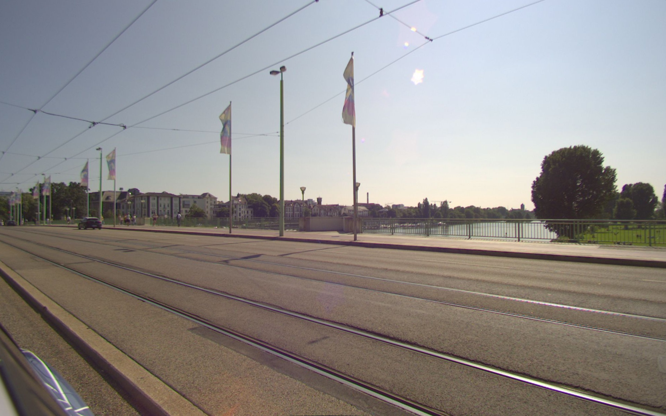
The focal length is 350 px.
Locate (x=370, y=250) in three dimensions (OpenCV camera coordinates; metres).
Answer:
(1.90, 1.87, 15.47)

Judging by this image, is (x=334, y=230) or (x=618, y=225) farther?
(x=334, y=230)

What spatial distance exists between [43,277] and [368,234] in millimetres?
18153

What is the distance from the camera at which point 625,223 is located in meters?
14.7

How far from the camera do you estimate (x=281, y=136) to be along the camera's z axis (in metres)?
22.5

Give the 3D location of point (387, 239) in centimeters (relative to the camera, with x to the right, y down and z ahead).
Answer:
(332, 174, 1931)

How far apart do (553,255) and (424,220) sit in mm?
9149

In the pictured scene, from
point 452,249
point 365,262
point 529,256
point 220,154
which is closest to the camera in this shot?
point 365,262

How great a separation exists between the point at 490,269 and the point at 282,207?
15085 millimetres

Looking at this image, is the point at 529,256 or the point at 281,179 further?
the point at 281,179

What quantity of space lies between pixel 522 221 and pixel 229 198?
19.5m

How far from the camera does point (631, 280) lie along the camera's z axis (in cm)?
767

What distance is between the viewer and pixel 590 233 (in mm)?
15302

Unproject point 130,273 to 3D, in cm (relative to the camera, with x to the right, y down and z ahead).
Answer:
(-474, 155, 830)

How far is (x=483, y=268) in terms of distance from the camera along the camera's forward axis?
9.54m

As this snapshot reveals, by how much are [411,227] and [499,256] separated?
8.40 m

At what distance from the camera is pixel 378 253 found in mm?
13663

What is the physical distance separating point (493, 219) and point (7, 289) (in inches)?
742

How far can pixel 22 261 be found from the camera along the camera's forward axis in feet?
34.5

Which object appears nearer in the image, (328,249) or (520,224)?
(328,249)

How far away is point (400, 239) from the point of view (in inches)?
747

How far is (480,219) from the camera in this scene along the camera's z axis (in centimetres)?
1858

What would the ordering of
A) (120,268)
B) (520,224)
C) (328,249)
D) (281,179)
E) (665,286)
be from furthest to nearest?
(281,179) → (520,224) → (328,249) → (120,268) → (665,286)
